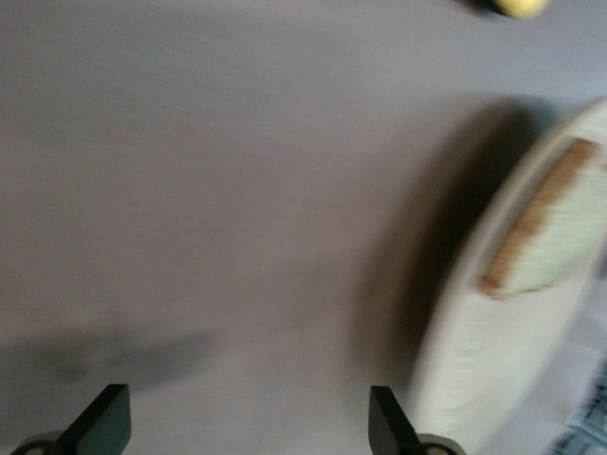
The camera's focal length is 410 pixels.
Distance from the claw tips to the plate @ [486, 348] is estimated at 9.1 inches.
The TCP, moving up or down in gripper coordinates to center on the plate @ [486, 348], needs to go 0.9 inches down.
